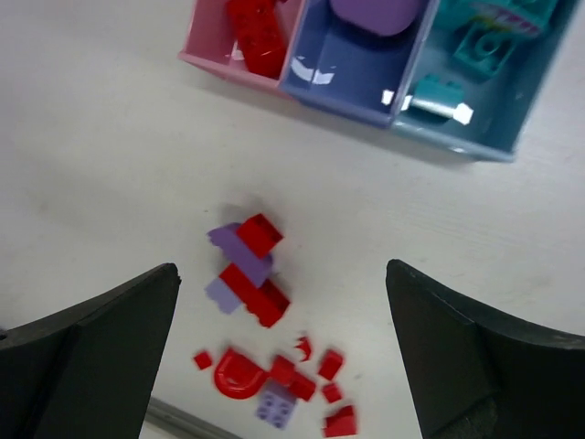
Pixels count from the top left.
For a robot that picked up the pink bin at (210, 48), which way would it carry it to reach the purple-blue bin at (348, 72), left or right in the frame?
right
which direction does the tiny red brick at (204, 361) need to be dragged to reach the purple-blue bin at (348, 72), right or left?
right
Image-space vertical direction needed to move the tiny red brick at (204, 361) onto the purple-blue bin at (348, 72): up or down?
up
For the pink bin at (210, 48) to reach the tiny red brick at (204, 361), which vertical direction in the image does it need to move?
down
